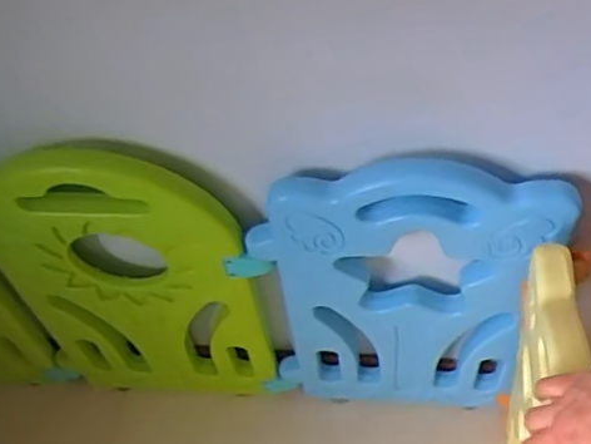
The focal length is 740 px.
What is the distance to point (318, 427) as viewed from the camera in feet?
4.084

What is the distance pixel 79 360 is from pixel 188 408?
0.204 m

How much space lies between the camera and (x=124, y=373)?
1.223 meters

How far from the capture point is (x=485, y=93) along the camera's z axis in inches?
26.82

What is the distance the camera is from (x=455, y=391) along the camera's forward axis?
1.164m

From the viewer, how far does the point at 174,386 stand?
1.259m

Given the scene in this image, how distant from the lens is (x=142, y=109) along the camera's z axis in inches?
29.46

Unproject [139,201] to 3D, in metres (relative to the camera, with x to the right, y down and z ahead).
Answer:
(-0.171, -0.023, 0.811)

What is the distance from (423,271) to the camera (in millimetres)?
997

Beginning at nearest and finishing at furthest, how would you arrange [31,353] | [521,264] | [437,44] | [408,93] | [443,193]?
[437,44], [408,93], [443,193], [521,264], [31,353]

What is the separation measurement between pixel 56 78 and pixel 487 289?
21.76 inches

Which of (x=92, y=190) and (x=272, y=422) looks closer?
(x=92, y=190)

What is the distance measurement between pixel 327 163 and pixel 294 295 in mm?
218

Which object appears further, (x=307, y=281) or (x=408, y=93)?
(x=307, y=281)

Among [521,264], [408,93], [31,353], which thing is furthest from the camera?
[31,353]

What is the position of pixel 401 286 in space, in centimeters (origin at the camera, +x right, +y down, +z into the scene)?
(14.0, 8.5, 97.8)

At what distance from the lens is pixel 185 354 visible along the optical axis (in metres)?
1.178

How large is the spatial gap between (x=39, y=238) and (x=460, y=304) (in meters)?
0.532

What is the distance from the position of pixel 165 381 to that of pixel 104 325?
0.673 ft

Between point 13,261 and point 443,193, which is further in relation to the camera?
point 13,261

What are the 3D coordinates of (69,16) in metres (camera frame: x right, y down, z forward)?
(-0.192, -0.174, 0.630)

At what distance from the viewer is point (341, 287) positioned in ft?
3.042

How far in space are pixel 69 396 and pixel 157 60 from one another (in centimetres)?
78.7
